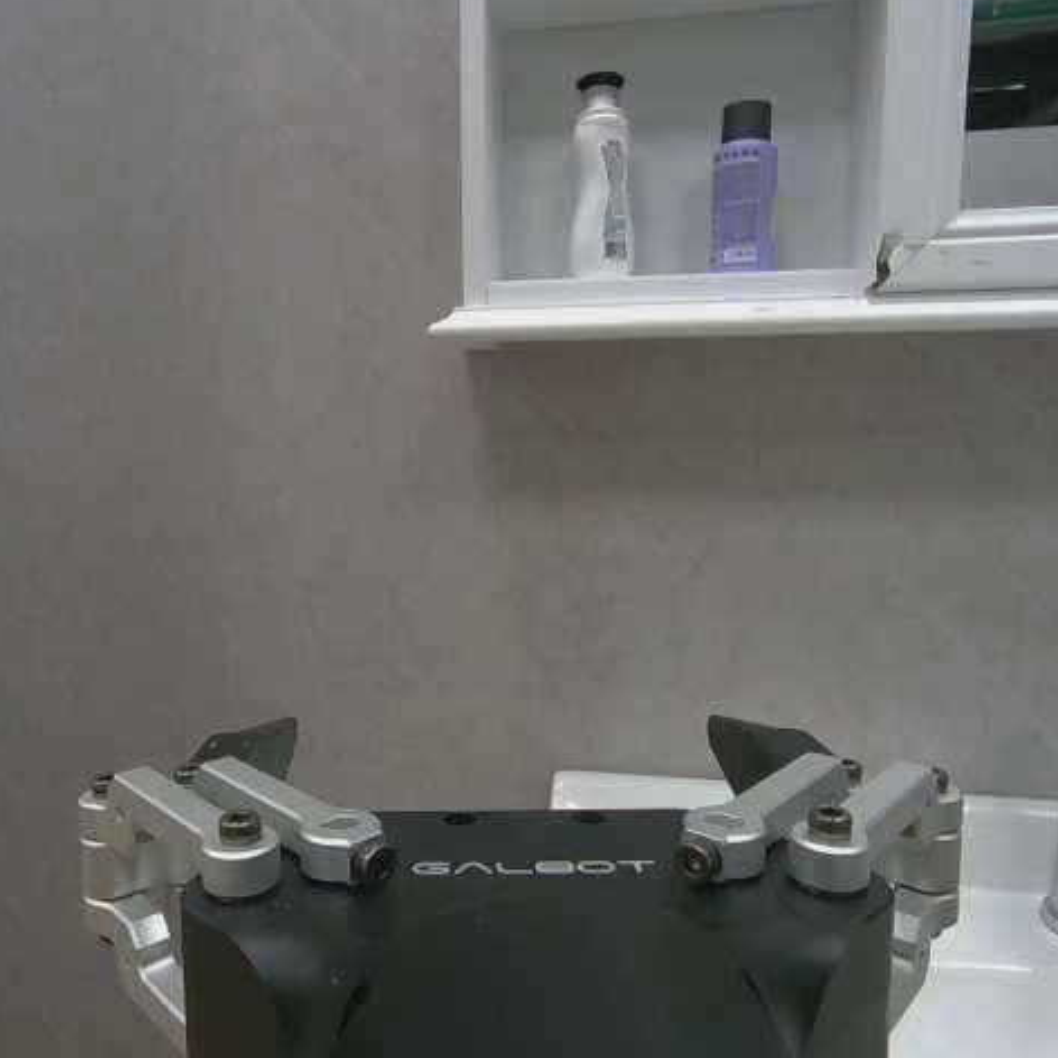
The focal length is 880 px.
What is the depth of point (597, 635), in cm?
73.5
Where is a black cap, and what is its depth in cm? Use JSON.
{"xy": [747, 117], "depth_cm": 59.2}
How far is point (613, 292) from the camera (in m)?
0.601
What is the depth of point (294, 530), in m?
0.774
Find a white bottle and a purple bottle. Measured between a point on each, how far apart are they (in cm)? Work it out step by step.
White bottle: at (601, 234), depth ≈ 61.7 cm
Purple bottle: at (747, 162), depth ≈ 59.1 cm
Offset in the image plane ≈ 10.3 cm
Depth offset = 61.7 - 59.1 = 2.6 cm
Total distance = √(offset in the image plane² + depth offset²) = √(10.3² + 2.6²) = 10.6 cm
